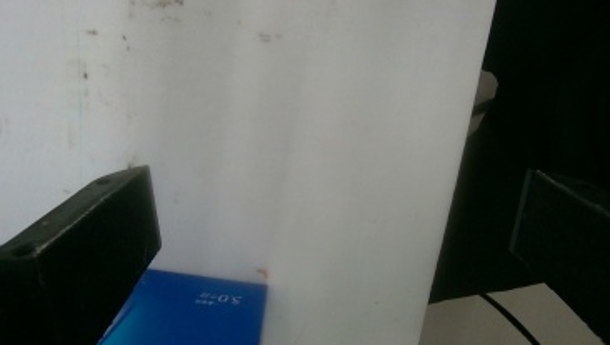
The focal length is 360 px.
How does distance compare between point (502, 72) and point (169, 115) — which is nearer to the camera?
point (169, 115)

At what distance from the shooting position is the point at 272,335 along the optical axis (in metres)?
0.320

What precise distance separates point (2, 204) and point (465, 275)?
47.2 cm

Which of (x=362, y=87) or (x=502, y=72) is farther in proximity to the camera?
(x=502, y=72)

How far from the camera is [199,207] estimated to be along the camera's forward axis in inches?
11.44

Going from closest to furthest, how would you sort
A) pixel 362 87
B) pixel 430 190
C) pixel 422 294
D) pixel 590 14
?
pixel 362 87
pixel 430 190
pixel 422 294
pixel 590 14

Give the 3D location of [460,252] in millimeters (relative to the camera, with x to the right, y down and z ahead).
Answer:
(180, 92, 422)

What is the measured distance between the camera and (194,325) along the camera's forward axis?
246mm

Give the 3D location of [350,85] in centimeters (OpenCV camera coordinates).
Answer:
(3.4, -6.5, 27.0)

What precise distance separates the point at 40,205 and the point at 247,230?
16.9 centimetres

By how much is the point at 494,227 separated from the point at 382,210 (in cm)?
19.3

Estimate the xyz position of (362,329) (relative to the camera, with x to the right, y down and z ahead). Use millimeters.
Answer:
(50, 137, 320)

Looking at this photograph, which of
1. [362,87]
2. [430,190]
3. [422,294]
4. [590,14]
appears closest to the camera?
[362,87]

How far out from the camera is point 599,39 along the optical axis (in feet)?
1.141

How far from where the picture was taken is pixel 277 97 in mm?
271

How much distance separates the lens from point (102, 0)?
0.253 metres

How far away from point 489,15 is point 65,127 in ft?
1.075

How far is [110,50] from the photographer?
261mm

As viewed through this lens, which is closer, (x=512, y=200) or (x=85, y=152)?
(x=85, y=152)

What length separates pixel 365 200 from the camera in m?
0.292

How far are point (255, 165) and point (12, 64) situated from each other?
7.70 inches

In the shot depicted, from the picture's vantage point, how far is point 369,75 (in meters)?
0.269

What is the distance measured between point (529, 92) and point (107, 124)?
406 mm
